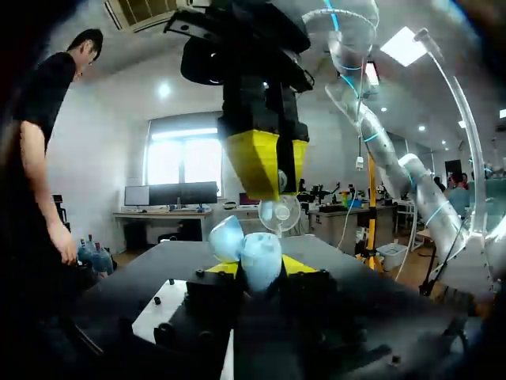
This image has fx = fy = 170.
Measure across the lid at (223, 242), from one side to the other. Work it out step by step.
True size ≈ 2.3 cm
Edge pixels: (212, 249), (243, 233)
Apparent size = √((243 - 212)² + (249 - 233)²) = 35 px
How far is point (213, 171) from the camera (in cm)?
273.9
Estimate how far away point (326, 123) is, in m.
2.78
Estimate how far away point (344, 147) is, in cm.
281.2
